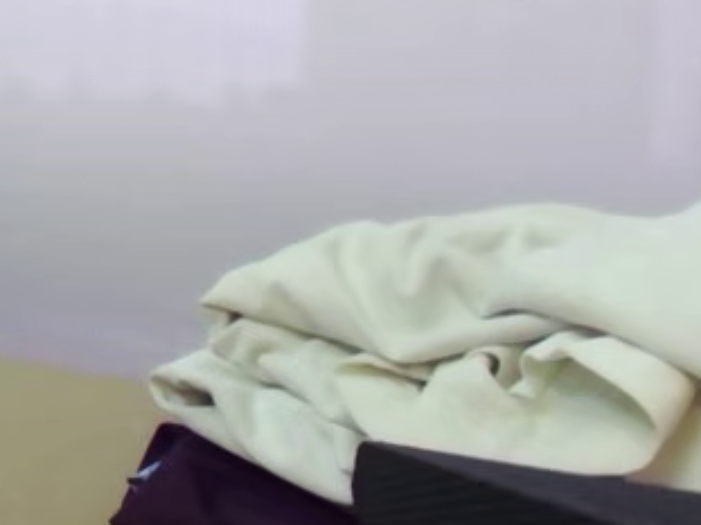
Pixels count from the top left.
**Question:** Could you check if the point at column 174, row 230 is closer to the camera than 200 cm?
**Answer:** Yes.

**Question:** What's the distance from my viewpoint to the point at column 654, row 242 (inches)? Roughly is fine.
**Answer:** 9 in.

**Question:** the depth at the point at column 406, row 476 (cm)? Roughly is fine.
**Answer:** 10 cm.

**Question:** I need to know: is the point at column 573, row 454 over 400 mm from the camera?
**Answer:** No.

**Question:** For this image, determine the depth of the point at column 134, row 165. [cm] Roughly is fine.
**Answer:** 66 cm.

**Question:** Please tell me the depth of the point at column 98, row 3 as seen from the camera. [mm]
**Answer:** 636 mm.

